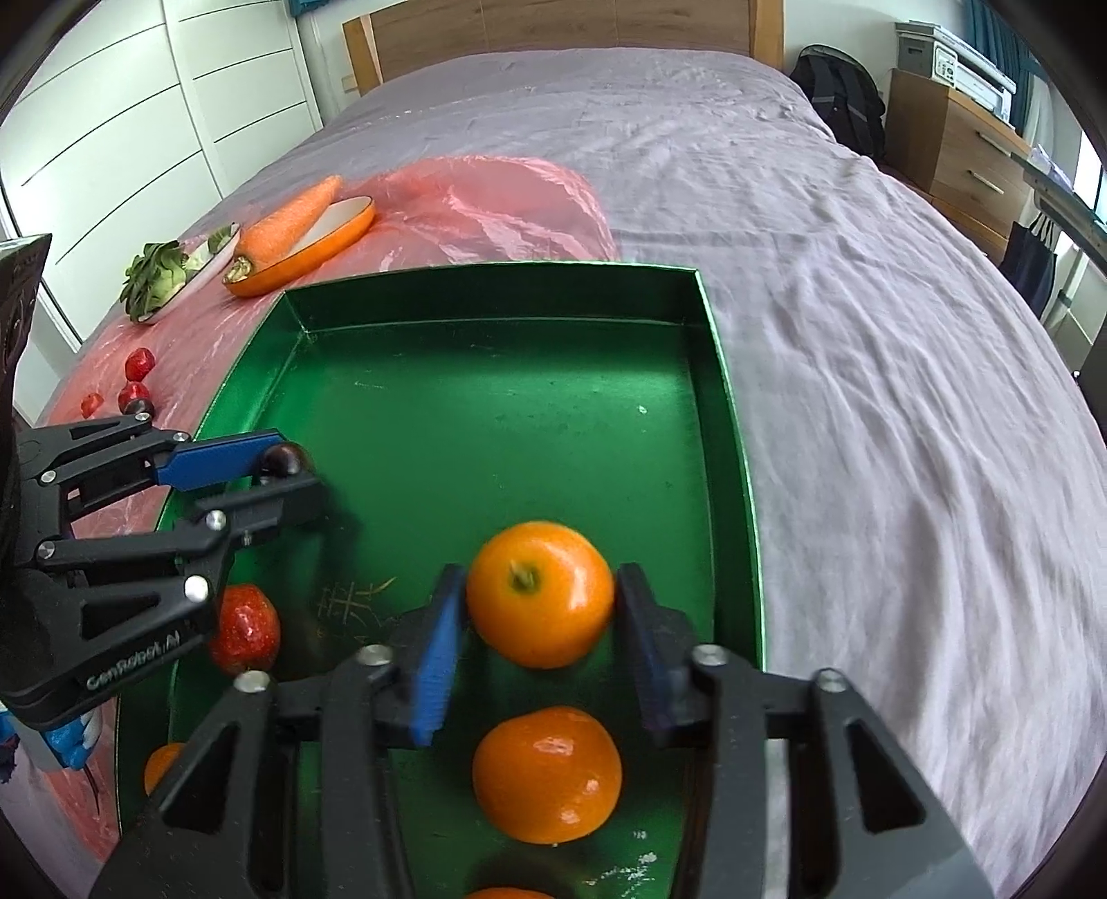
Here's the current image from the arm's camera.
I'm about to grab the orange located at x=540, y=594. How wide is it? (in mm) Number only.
38
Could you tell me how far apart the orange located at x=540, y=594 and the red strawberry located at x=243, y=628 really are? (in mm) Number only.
101
